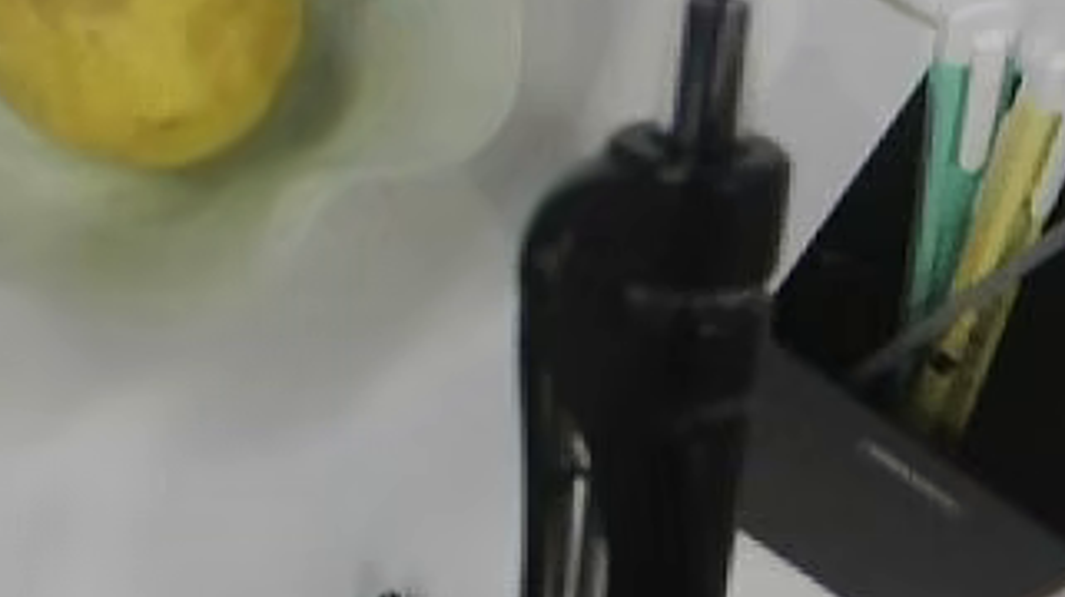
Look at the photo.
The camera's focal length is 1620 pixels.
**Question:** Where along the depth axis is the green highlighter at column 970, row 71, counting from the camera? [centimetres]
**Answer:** About 30.0 cm.

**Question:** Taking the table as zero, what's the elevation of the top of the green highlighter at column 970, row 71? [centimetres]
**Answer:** About 11.7 cm.

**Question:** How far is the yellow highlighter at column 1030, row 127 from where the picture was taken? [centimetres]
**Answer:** About 30.3 cm.

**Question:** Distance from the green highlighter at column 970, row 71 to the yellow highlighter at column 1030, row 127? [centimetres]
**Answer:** About 1.6 cm.

